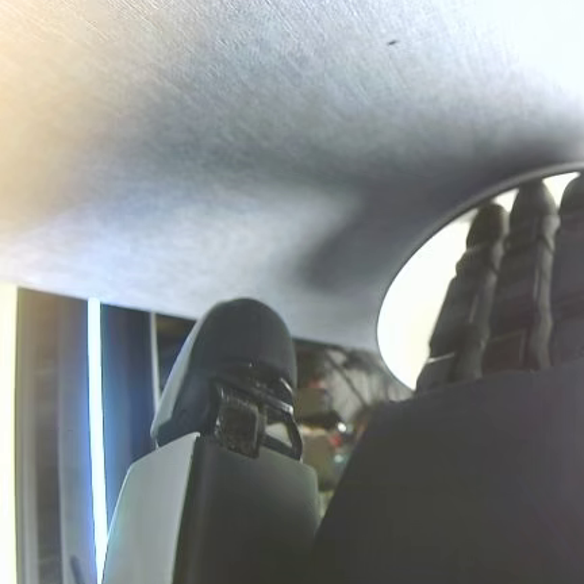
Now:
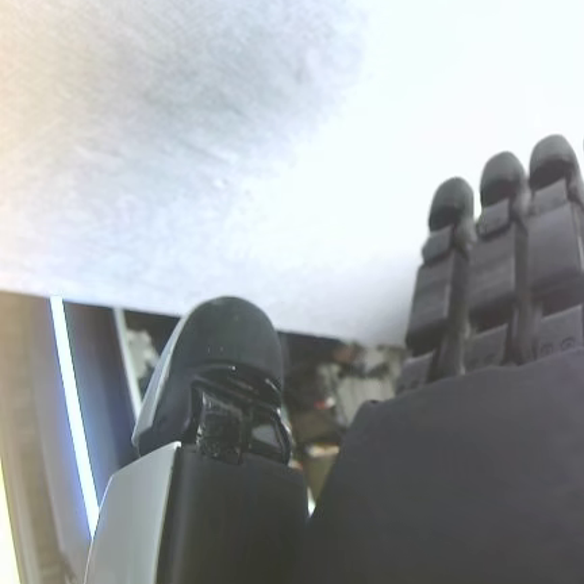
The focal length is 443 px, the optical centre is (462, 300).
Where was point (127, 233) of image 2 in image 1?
[221, 291]
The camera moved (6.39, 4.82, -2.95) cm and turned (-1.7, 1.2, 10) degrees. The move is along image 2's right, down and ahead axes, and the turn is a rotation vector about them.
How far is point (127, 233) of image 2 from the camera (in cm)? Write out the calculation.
Match in image 1: (221, 291)
Lens distortion: small
Corrected for the turn = (221, 291) rotated by (1.7, -1.2, -10) degrees = (210, 321)
Disparity in y = 321 - 233 = 88 px
Pixels from centre = 321 - 300 = 21 px
Depth = (focal length × move down - pixels from centre × move ahead) / disparity = (443 × 4.82 - 21 × (-2.95)) / 88 = (2135.26 - (-61.95)) / 88 = 2197.21 / 88 = 25.0 cm
